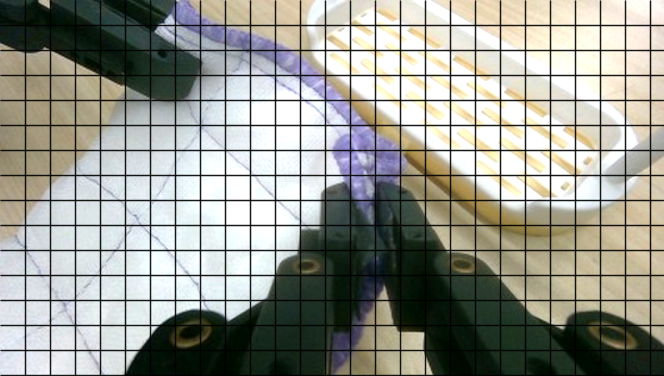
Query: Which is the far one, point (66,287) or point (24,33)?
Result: point (66,287)
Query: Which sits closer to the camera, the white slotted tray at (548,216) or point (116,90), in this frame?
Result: the white slotted tray at (548,216)
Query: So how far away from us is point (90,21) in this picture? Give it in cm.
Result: 9.8 centimetres
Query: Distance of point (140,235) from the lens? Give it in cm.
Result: 12.7 centimetres
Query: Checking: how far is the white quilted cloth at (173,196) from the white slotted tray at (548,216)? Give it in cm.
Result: 14.0 centimetres
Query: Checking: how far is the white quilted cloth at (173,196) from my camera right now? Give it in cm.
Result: 12.4 centimetres
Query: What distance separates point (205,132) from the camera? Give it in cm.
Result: 11.8 centimetres
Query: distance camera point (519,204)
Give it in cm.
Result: 13.2 centimetres
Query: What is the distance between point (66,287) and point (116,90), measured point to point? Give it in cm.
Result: 11.8 centimetres
